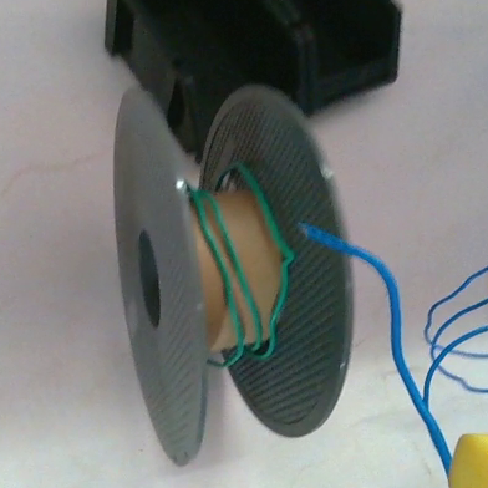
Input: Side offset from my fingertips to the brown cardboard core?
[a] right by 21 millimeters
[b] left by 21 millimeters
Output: a
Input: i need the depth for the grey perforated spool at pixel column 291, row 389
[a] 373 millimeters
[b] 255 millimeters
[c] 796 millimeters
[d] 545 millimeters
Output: b
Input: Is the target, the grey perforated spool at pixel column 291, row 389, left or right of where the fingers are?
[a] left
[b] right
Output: b
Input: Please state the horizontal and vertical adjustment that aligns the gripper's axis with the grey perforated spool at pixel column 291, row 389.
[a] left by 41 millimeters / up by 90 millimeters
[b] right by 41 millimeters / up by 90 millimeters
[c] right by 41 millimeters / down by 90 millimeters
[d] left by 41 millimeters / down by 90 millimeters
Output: c
